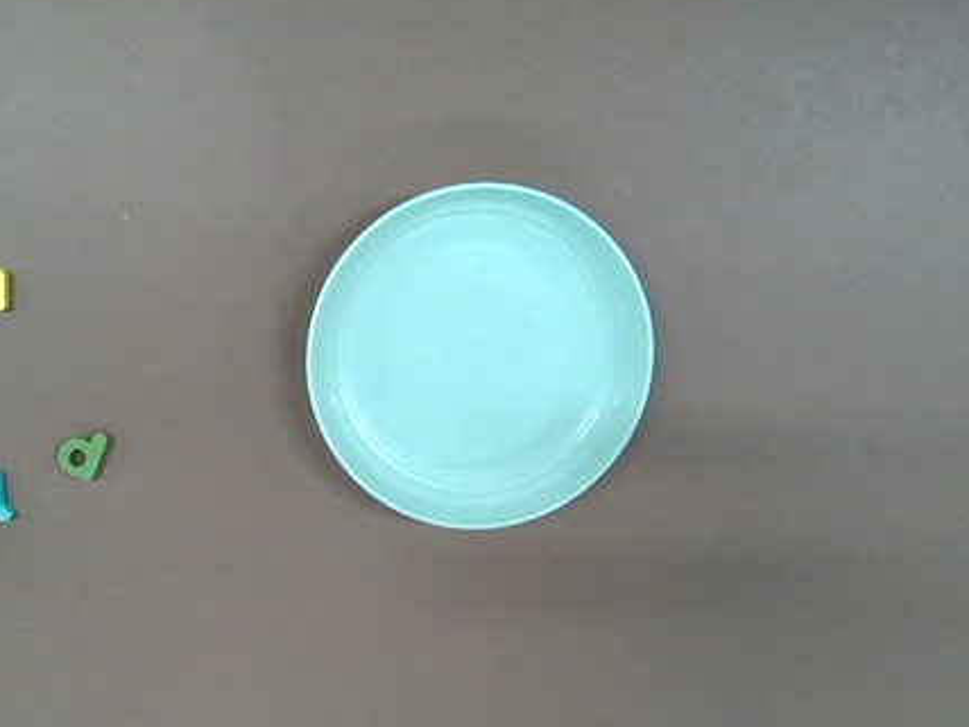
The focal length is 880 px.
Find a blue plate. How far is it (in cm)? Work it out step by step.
Location: (478, 358)
Opposite edges: (306, 356), (653, 356)
Span in pixels = 653 - 306 = 347 px
Actual span ≈ 19.8 cm
Depth = focal length · actual span / span in pixels = 880 · 19.8 / 347 = 50.2 cm
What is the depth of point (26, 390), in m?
0.527
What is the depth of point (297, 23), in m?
0.476
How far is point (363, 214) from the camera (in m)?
0.503
